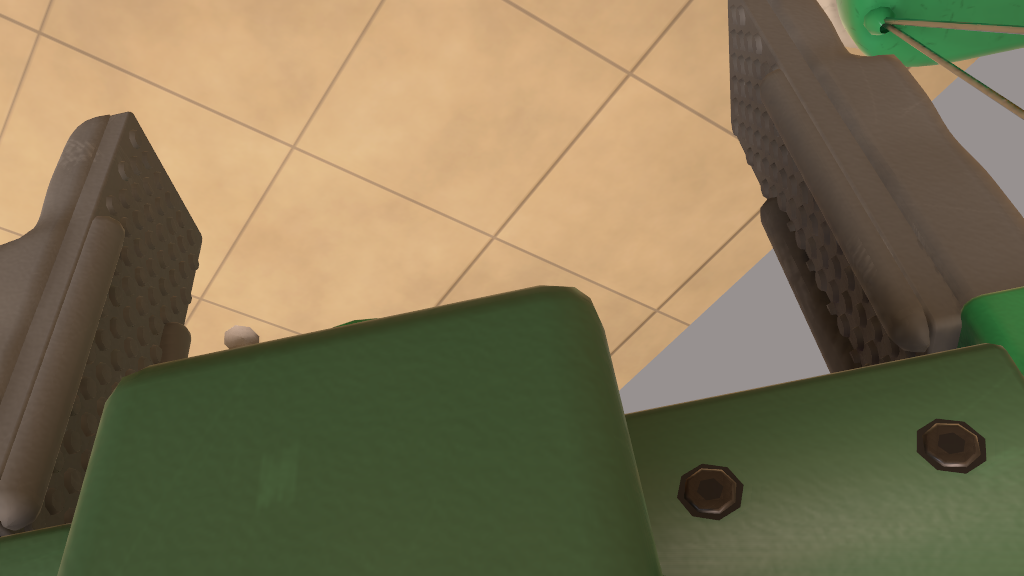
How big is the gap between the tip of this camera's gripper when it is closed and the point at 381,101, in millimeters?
1116

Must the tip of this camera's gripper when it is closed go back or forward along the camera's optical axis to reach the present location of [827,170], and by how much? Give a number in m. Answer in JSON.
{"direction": "back", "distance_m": 0.047}

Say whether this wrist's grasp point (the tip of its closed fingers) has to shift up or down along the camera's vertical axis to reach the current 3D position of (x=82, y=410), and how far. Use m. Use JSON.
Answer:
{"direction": "down", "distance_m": 0.044}

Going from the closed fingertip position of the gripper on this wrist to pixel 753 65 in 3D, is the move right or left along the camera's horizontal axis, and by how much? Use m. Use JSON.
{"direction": "right", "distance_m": 0.046}

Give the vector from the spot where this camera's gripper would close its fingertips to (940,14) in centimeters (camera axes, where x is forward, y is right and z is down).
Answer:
(73.3, 41.9, -23.2)

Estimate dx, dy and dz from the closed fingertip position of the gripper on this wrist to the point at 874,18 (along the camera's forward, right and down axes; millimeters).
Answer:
(720, 351, -224)

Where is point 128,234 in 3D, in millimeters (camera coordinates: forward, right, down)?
(137, -56, -8)

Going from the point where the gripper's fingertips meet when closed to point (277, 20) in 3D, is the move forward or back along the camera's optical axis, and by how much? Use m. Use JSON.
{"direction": "forward", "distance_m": 0.989}

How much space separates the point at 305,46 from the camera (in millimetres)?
1172

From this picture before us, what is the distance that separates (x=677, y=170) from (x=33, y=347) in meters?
1.304

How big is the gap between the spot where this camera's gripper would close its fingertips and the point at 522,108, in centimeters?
113.3

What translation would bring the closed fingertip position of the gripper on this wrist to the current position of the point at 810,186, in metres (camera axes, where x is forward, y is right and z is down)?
(-0.045, 0.047, 0.016)

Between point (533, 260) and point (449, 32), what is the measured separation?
16.32 inches

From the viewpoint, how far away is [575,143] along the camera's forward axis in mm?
1316

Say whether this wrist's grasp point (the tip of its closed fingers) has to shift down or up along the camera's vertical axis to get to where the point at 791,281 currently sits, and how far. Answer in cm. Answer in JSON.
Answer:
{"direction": "down", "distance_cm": 2.8}

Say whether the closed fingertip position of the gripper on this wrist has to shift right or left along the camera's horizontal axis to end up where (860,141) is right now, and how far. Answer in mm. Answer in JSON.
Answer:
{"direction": "right", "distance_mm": 52}

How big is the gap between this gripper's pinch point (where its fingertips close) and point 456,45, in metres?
1.076

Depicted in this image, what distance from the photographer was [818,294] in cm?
12.4

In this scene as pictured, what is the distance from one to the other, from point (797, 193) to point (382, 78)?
113.9cm

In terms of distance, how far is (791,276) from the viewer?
129mm
